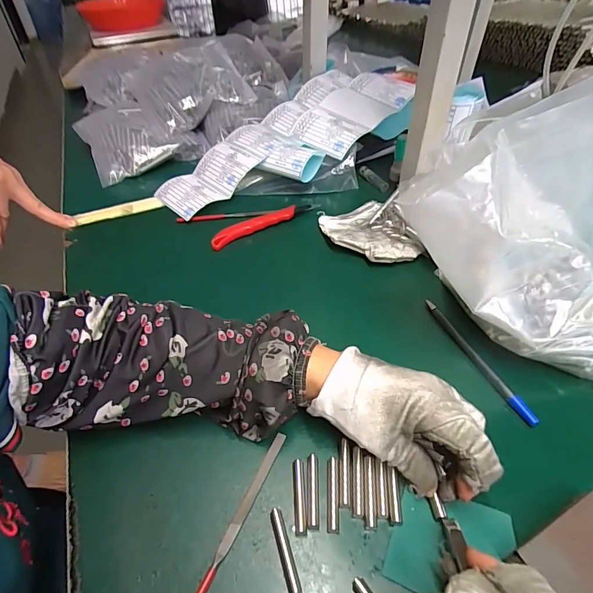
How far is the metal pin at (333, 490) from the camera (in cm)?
27.2
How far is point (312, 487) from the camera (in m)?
0.272
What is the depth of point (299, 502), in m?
0.269
